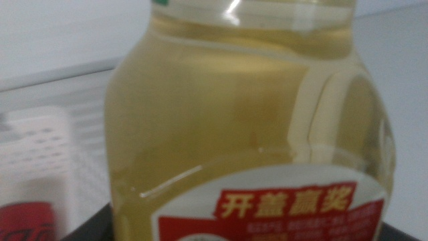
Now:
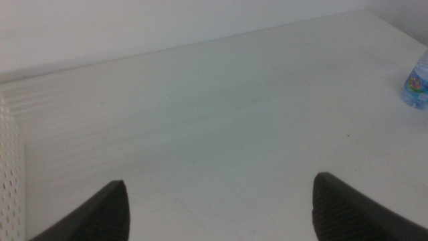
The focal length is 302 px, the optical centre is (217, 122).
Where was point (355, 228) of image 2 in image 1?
on the gripper
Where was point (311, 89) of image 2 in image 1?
out of view
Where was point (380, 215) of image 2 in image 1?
on the gripper
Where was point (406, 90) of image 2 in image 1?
out of view
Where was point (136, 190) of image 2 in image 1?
out of view
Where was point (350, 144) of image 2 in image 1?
out of view
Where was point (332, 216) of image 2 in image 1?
on the gripper
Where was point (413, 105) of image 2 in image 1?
out of view
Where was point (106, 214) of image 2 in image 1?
on the gripper
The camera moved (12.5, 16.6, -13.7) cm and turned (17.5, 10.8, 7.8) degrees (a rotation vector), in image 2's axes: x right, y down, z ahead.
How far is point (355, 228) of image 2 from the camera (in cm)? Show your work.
Same point in image 1: it moves with the camera, so can't triangulate
Estimated depth: about 8.8 cm
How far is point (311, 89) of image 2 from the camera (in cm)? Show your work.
Same point in image 1: out of view, so can't triangulate
Estimated depth: about 58.2 cm
